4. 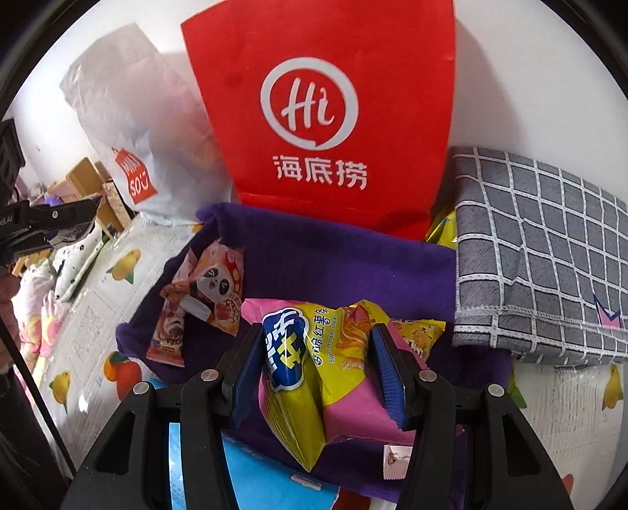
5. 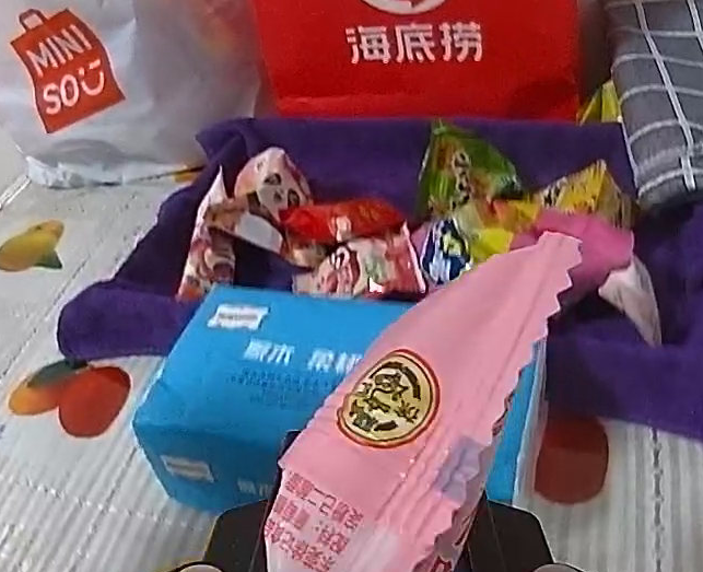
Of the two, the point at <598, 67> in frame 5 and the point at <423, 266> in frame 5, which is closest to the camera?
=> the point at <423, 266> in frame 5
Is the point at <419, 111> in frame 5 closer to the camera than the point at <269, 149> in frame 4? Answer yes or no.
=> no
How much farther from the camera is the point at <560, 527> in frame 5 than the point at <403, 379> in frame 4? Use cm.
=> 18.1 centimetres
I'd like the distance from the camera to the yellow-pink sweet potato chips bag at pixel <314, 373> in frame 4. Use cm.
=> approximately 9.4 centimetres
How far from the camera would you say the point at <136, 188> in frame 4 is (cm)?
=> approximately 27.1 centimetres
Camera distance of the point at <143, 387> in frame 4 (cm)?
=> approximately 6.1 centimetres
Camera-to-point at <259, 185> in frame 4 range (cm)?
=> approximately 25.7 centimetres
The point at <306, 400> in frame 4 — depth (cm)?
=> approximately 8.7 centimetres
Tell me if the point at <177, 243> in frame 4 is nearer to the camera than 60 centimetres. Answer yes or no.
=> yes
